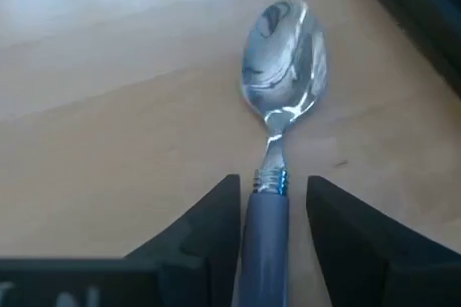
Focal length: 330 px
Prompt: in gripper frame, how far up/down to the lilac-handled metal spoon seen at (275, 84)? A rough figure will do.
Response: Up by 0.03 m

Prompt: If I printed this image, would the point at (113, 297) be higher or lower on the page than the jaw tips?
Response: Lower

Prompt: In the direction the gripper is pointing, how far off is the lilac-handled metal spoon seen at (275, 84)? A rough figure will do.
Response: 0.02 m

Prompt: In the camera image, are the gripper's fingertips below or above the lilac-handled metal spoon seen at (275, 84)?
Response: Below

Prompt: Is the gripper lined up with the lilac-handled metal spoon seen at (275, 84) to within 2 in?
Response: Yes

